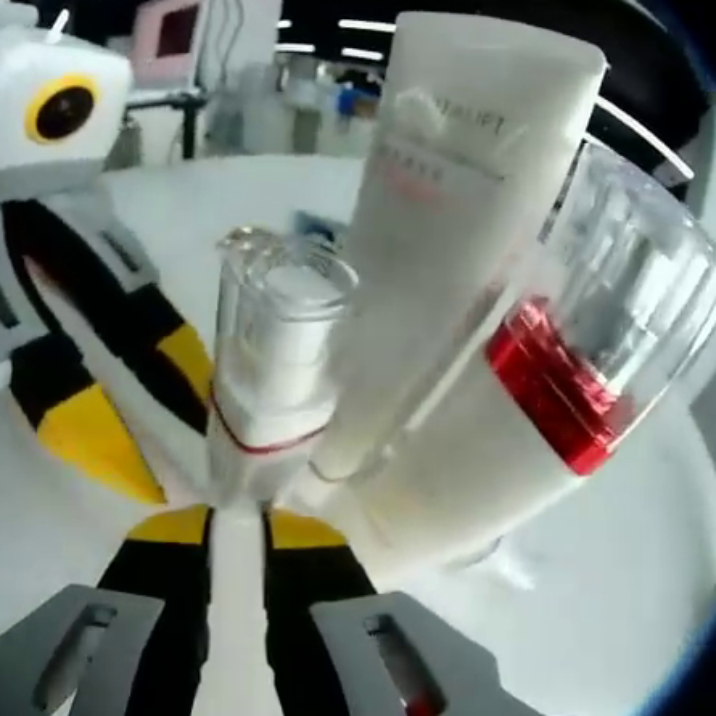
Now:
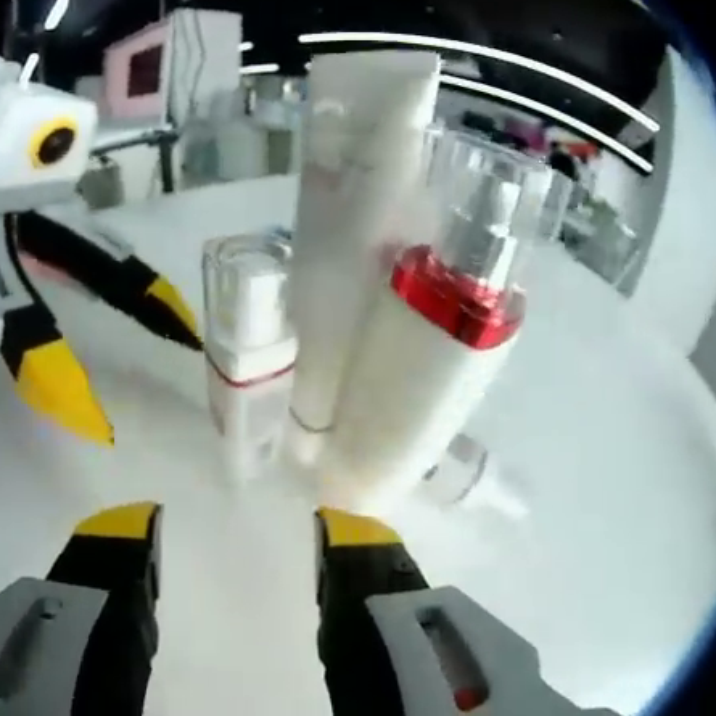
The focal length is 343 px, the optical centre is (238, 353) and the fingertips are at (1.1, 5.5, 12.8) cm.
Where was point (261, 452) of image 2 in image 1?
[266, 506]
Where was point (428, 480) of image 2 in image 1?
[459, 560]
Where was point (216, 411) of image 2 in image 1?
[217, 471]
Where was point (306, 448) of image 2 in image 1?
[318, 494]
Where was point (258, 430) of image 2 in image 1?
[265, 491]
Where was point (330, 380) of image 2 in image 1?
[367, 434]
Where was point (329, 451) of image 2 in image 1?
[348, 501]
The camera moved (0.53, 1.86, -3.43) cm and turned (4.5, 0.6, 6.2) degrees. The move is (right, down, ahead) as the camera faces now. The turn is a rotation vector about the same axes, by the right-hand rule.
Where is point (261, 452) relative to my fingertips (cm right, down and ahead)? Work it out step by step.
Match in image 1: (266, 506)
Lens distortion: small
Corrected for the turn = (266, 506) rotated by (-4.5, -0.6, -6.2) degrees = (282, 535)
Disparity in y = 535 - 452 = 83 px
Pixels from centre = 535 - 353 = 182 px
Depth = (focal length × move down - pixels from centre × move ahead) / disparity = (343 × 1.86 - 182 × (-3.43)) / 83 = (637.98 - (-624.26)) / 83 = 1262.24 / 83 = 15.2 cm
Right of the camera = (x - centre x) × depth / focal length = (261 - 238) × 15.2 / 343 = 1.0 cm
Down from the camera = (y - centre y) × depth / focal length = (452 - 353) × 15.2 / 343 = 4.4 cm
Offset = (right, down, depth) - fingertips = (1.0, 4.4, 15.2) - (1.1, 5.5, 12.8) = (-0.1, -1.1, 2.4) cm
Between the fingers? no
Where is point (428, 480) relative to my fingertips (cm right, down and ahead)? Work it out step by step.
Match in image 1: (459, 560)
Lens distortion: too large to triangulate
Estimated depth ≈ 15.5 cm
Right of the camera ≈ 10.2 cm
Down from the camera ≈ 6.8 cm
Offset = (right, down, depth) - fingertips = (10.2, 6.8, 15.5) - (1.1, 5.5, 12.8) = (9.1, 1.3, 2.7) cm
Between the fingers? no
